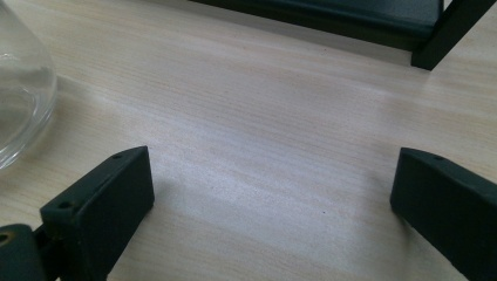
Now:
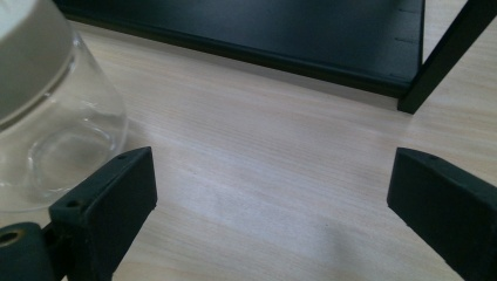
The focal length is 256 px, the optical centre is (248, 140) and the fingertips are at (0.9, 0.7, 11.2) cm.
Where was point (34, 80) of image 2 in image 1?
out of view
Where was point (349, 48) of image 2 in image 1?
out of view
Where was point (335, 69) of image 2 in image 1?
[336, 12]
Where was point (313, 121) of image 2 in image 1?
[306, 79]
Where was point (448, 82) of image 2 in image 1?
[473, 31]
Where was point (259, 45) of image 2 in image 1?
out of view
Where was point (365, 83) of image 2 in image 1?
[372, 31]
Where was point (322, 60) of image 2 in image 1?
[319, 2]
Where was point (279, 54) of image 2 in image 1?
out of view
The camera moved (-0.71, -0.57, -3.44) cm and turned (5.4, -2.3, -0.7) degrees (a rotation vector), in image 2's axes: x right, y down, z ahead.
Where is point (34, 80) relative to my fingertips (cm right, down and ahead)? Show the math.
In image 1: out of view, so can't triangulate
Estimated depth ≈ 8.6 cm
Right of the camera = (x − centre x) × depth ÷ focal length = (34 − 248) × 8.6 ÷ 256 = -7.2 cm
Down from the camera = (y − centre y) × depth ÷ focal length = (80 − 140) × 8.6 ÷ 256 = -2.0 cm
From the fingertips = (right, down, depth) − fingertips = (-7.2, -2.0, 8.6) − (0.9, 0.7, 11.2) = (-8.1, -2.7, -2.6) cm
Would closing now pinch that exact spot? no
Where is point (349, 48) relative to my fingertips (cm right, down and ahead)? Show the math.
In image 1: out of view, so can't triangulate
Estimated depth ≈ 18.2 cm
Right of the camera = (x − centre x) × depth ÷ focal length = (349 − 248) × 18.2 ÷ 256 = 7.2 cm
Down from the camera = (y − centre y) × depth ÷ focal length = (48 − 140) × 18.2 ÷ 256 = -6.5 cm
From the fingertips = (right, down, depth) − fingertips = (7.2, -6.5, 18.2) − (0.9, 0.7, 11.2) = (6.3, -7.2, 7.0) cm
Would closing now pinch that exact spot? no
